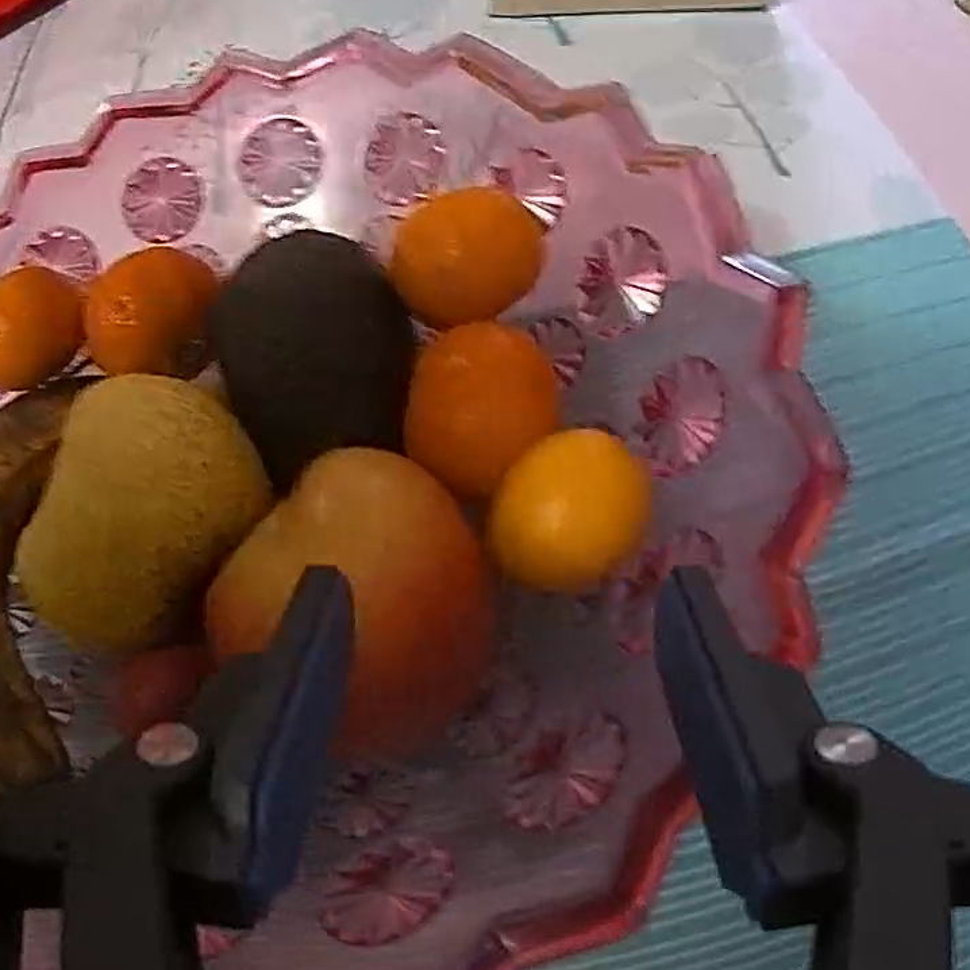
### Quick one: is the orange located at (466, 254) under 2 cm wide? (yes/no)
no

### How far back from the lens is the orange located at (466, 254)?
20 cm

### How far is the orange located at (466, 254) away from the pink scalloped plate located at (518, 846)?
14 cm

